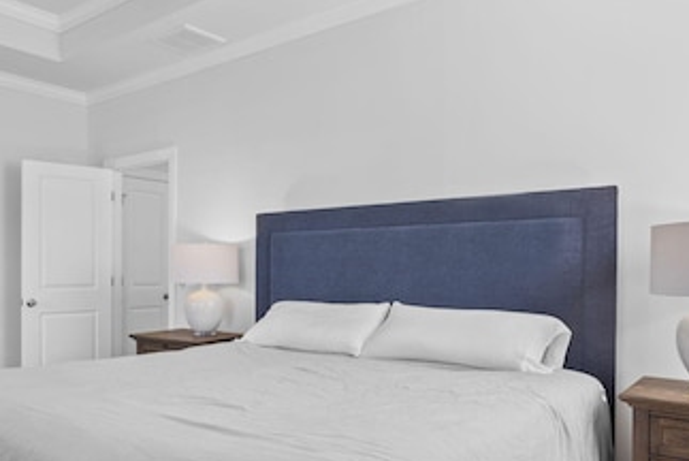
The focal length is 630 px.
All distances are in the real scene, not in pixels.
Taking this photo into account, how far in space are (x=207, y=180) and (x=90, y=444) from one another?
10.4 ft

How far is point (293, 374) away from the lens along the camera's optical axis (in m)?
2.51

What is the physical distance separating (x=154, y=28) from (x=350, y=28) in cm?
122

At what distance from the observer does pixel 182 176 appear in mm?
4612

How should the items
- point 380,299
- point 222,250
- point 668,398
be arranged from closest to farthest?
point 668,398
point 380,299
point 222,250

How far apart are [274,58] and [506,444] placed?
310 centimetres

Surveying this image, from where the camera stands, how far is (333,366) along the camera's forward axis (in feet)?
8.92

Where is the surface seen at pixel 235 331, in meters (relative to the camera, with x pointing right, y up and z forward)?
(-0.76, -0.71, 4.22)

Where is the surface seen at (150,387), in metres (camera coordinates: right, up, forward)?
(-0.68, -0.55, 2.07)

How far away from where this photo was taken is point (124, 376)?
2.25 metres

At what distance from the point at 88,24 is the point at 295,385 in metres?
3.15

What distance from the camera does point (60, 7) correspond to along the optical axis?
13.4 ft

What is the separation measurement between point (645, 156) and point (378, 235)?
50.1 inches

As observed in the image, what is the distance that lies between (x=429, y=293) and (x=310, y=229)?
90 cm

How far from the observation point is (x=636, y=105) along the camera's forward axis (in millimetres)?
2987

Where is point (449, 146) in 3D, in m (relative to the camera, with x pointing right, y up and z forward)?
(0.52, 0.43, 3.46)

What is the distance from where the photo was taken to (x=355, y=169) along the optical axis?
378 centimetres

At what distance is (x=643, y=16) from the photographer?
3003mm

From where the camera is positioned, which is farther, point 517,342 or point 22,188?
point 22,188

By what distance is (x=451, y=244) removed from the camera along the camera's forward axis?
10.8 feet

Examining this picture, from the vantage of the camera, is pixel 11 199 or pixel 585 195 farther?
pixel 11 199

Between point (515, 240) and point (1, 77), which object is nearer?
point (515, 240)

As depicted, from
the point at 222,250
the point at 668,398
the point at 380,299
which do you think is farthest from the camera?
the point at 222,250
